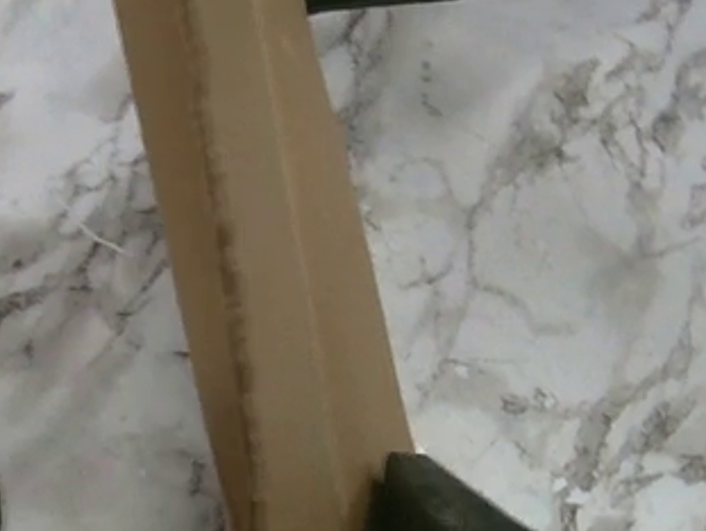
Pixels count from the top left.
The spot at x=507, y=39 lies at roughly 49.0 centimeters from the camera.
Judging by eye, the spot at x=132, y=441 is 34.3 centimeters from the camera.
The vector from the spot at x=536, y=3 to the spot at x=132, y=441 has a length of 32.2 centimeters.
The camera is separated from the spot at x=693, y=57 by 53.8 centimeters.
The spot at x=39, y=368 appears at a camera distance of 33.9 centimeters.
From the lens, the spot at x=255, y=346 is about 12.4 centimeters away.
In camera coordinates, the spot at x=536, y=3 has a depth of 50.8 centimeters.
